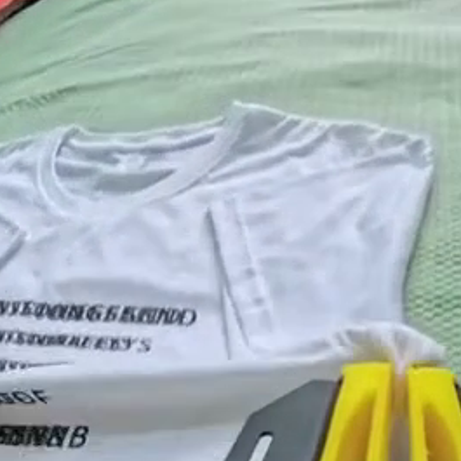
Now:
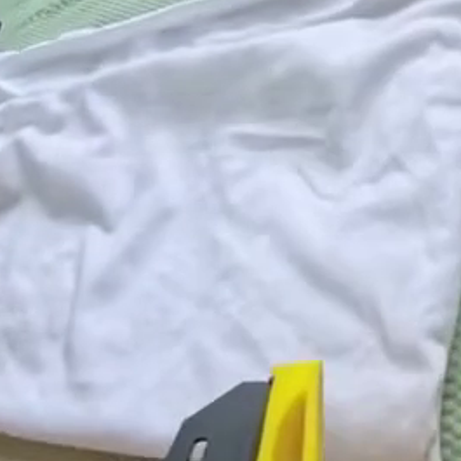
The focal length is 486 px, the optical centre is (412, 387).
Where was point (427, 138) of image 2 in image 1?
[381, 293]
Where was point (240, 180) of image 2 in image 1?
[222, 314]
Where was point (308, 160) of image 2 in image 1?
[284, 304]
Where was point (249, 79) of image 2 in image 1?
[229, 220]
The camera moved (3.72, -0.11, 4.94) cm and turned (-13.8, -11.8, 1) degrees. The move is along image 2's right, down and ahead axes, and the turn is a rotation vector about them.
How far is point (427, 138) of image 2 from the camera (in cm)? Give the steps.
Match in image 1: (381, 293)
Lens distortion: too large to triangulate
Depth ≈ 25.4 cm
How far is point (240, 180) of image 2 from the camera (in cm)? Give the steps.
Match in image 1: (222, 314)
Lens distortion: too large to triangulate
Depth ≈ 26.9 cm
